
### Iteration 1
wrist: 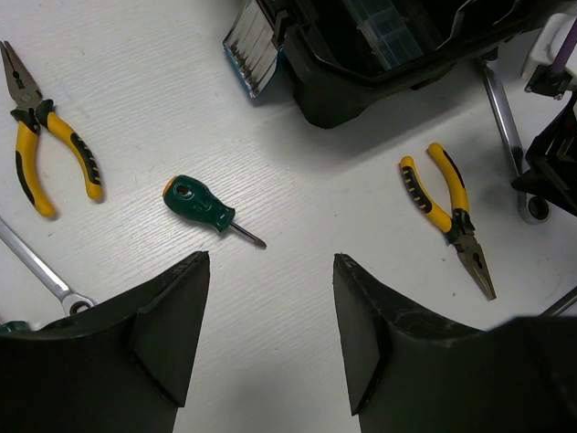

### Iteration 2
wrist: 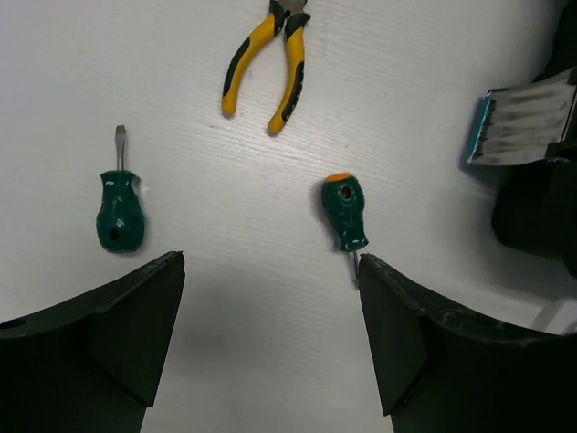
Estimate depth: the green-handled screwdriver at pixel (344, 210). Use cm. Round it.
Measured from the camera, the green-handled screwdriver at pixel (344, 210) is 27 centimeters away.

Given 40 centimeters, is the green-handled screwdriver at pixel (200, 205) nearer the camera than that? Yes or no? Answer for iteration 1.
Yes

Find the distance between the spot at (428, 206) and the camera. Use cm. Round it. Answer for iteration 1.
The depth of the spot at (428, 206) is 35 centimeters.

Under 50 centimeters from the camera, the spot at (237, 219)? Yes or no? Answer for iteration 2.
Yes

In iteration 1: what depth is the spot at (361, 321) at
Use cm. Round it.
The distance between the lens and the spot at (361, 321) is 9 centimeters.

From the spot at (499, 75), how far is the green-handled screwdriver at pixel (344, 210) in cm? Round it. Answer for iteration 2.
distance from the spot at (499, 75) to the green-handled screwdriver at pixel (344, 210) is roughly 19 centimeters

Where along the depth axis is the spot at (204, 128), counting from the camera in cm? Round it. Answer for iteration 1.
From the lens, the spot at (204, 128) is about 33 centimeters away.

